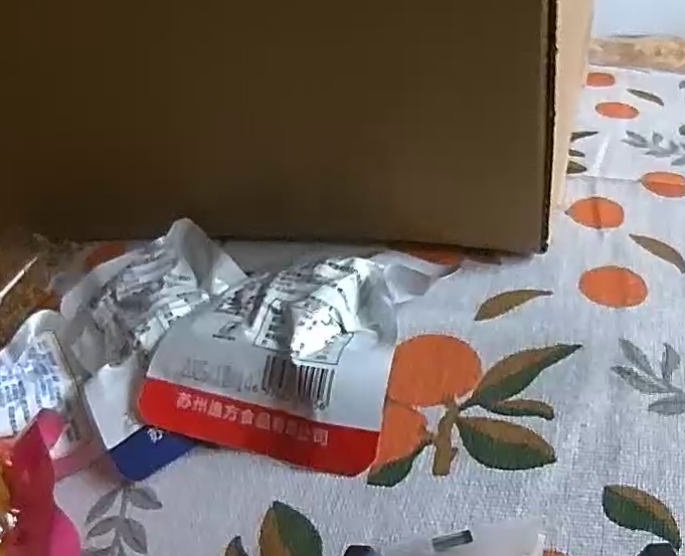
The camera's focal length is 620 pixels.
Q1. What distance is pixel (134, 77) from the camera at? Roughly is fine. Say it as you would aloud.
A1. one hundred ninety-four millimetres

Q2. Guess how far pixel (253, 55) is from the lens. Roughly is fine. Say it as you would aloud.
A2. one hundred seventy-six millimetres

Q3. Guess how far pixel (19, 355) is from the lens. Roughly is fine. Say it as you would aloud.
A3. one hundred eighty-four millimetres

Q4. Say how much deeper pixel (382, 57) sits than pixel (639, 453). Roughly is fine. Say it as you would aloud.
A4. thirty-six millimetres

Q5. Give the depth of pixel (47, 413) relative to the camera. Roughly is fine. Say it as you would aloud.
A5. one hundred sixty-seven millimetres

